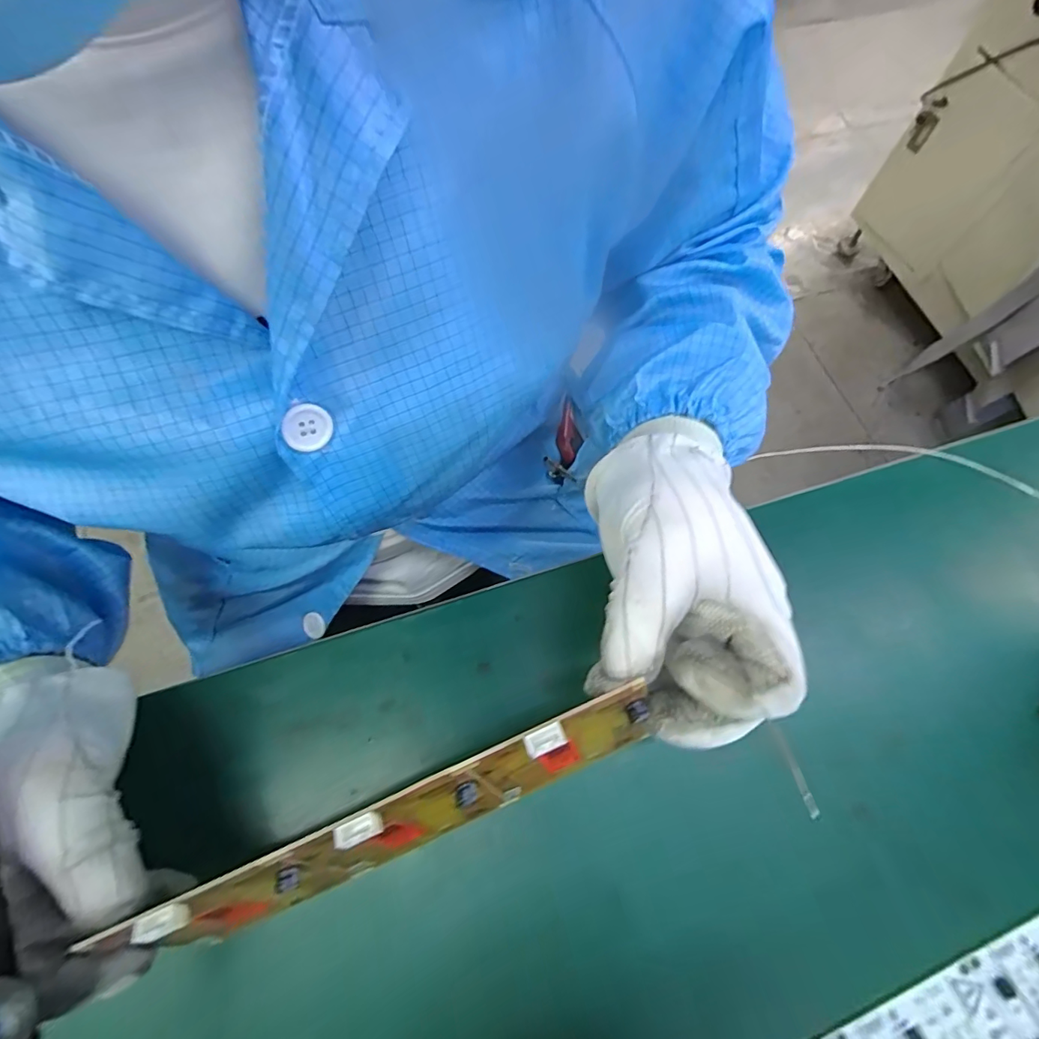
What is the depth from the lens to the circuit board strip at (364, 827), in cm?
18.8
